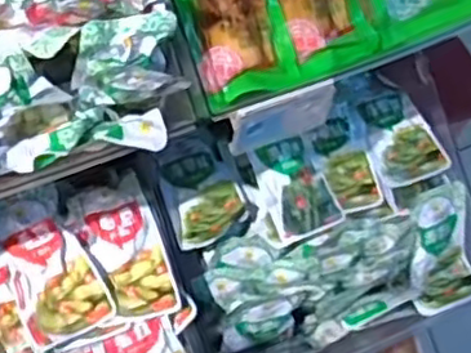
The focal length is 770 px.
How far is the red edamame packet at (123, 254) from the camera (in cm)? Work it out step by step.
Edge pixels: (94, 186), (155, 316)
Actual size ≈ 12.0 cm
Apparent size = √((155 - 94)² + (316 - 186)²) = 144 px
Distance = focal length · actual size / apparent size = 770 · 12.0 / 144 = 64.2 cm
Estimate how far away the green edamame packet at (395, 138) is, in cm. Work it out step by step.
Edge pixels: (365, 73), (416, 183)
Actual size ≈ 12.2 cm
Apparent size = √((416 - 365)² + (183 - 73)²) = 121 px
Distance = focal length · actual size / apparent size = 770 · 12.2 / 121 = 77.6 cm
